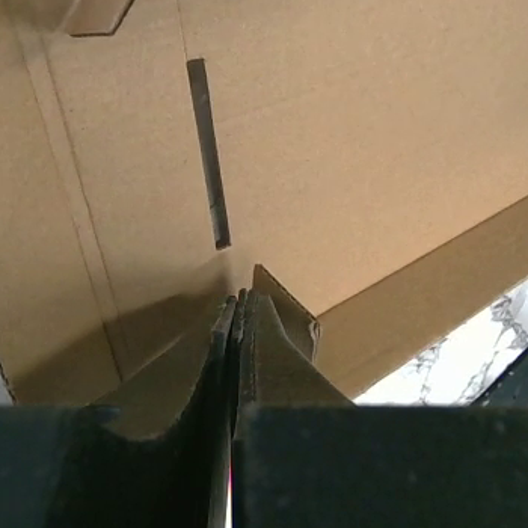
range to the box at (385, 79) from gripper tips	0.078 metres
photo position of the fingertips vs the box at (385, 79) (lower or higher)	lower
